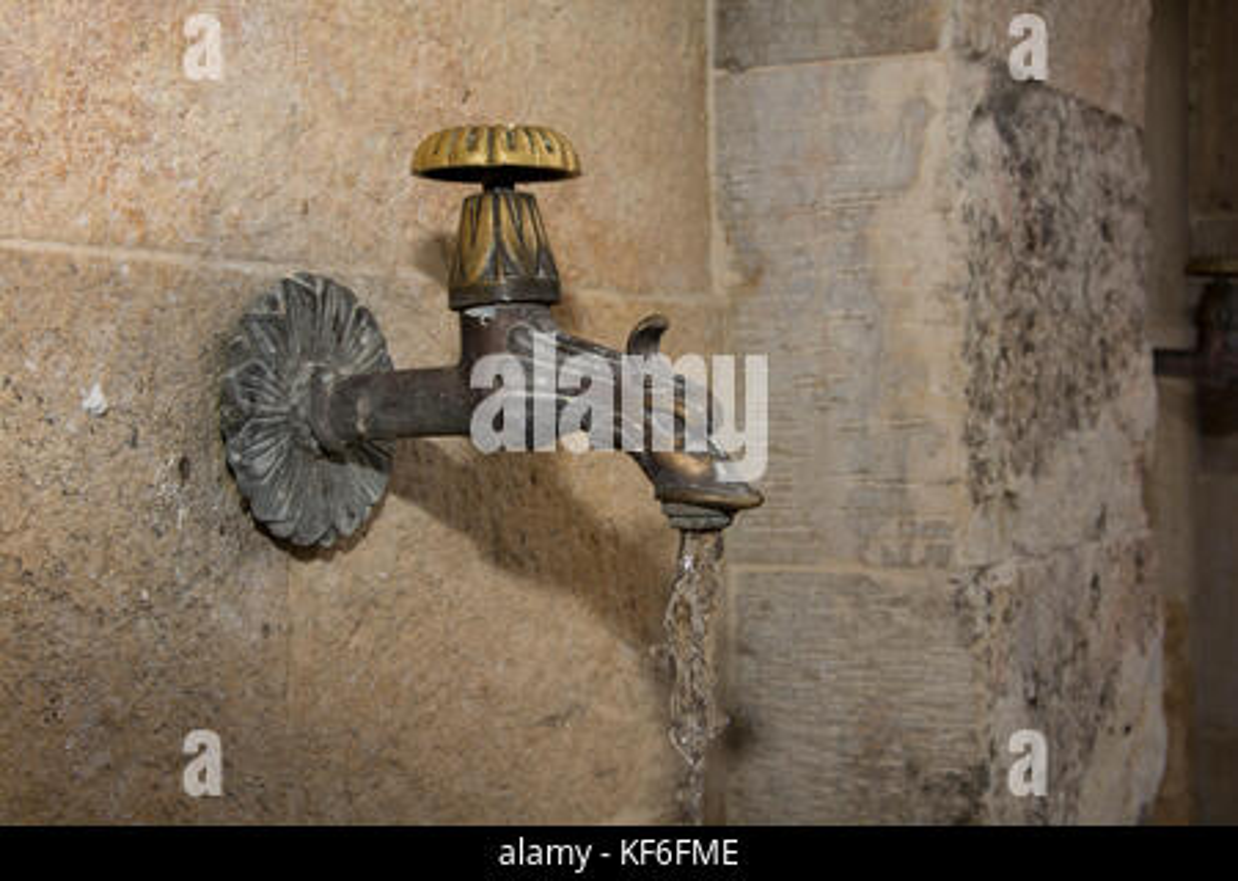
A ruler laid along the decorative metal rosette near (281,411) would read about 8.4 cm.
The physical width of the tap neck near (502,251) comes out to 3.7 cm.
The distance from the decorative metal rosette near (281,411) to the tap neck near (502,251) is 8.6 cm.
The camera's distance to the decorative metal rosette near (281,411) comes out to 79.7 cm.
